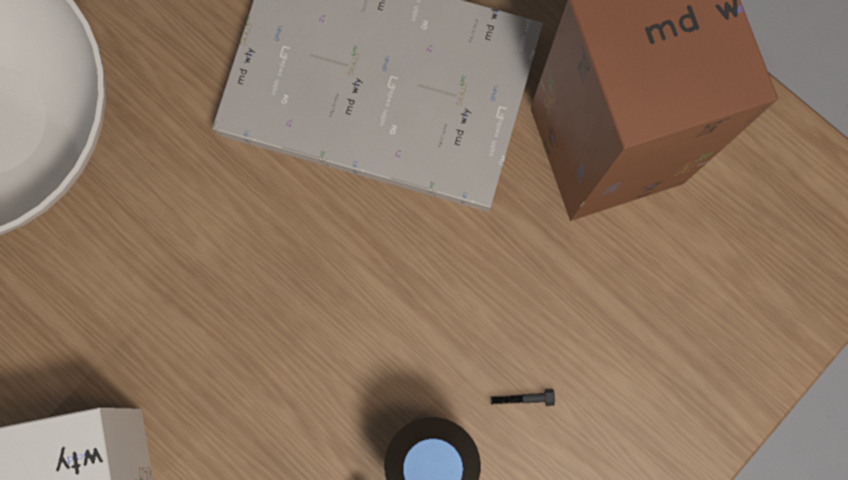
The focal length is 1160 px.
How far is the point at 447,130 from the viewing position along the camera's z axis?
0.730 meters

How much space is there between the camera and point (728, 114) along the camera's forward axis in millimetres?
542

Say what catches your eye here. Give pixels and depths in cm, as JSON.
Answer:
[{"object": "box", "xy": [645, 95], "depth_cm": 54.3}]

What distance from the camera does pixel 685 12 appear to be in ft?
1.800

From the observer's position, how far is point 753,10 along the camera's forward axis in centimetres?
154.2

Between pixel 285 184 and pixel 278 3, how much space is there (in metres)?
0.115

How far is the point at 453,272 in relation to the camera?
2.408 ft

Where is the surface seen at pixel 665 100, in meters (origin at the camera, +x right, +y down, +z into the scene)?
(0.112, -0.065, 0.542)

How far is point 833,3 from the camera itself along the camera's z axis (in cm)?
154.3

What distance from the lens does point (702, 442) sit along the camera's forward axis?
0.718m

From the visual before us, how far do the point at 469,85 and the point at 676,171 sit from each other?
145mm

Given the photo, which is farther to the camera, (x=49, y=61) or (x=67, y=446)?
(x=49, y=61)

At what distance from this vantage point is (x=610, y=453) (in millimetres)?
717

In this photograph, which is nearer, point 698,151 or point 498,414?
point 698,151

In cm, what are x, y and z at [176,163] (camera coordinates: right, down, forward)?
(-15.8, -4.9, 74.4)

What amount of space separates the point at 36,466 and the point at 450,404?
24.5cm

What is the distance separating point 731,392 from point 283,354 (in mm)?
279
